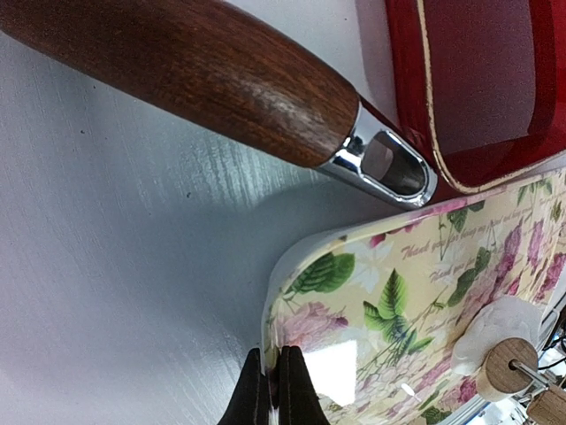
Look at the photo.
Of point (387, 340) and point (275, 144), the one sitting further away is point (387, 340).
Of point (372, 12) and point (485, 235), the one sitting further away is point (485, 235).
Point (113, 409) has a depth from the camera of 3.6 inches.
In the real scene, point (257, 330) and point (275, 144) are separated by 2.7 inches, point to point.
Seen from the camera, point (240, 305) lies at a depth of 3.7 inches.
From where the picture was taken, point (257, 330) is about 3.9 inches away.
